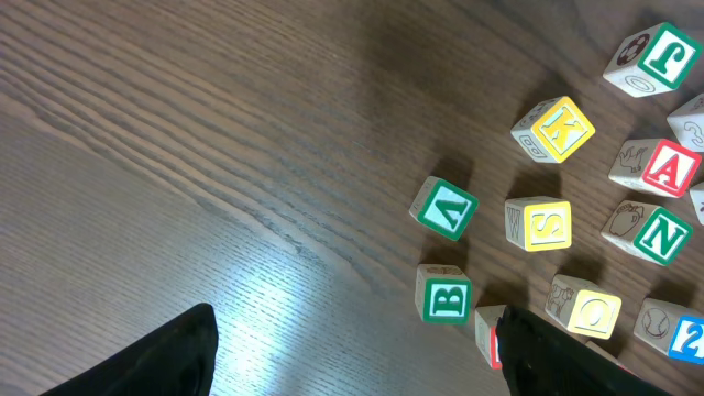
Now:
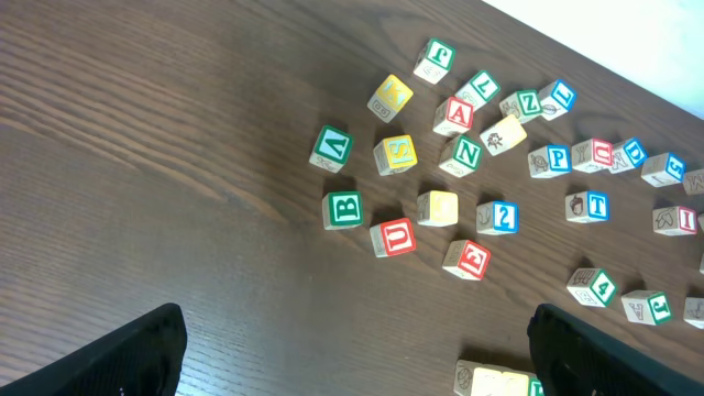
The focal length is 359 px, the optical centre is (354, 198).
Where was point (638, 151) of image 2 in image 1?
out of view
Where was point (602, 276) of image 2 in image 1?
out of view
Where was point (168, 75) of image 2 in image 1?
[235, 75]
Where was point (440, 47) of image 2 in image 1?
[673, 42]
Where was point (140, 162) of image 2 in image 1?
[200, 195]
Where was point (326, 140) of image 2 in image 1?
[436, 202]
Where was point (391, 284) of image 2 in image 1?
[488, 379]
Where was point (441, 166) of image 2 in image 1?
[606, 237]
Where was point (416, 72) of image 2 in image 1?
[609, 76]
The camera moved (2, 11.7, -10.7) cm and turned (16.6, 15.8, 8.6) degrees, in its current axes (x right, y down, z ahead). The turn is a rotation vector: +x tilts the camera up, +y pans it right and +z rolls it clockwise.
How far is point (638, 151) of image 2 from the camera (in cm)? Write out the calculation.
In image 1: out of view, so can't triangulate
Depth by eye ≈ 43.4 cm
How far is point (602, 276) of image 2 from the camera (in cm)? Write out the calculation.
In image 1: out of view, so can't triangulate
Depth by eye ≈ 38.3 cm
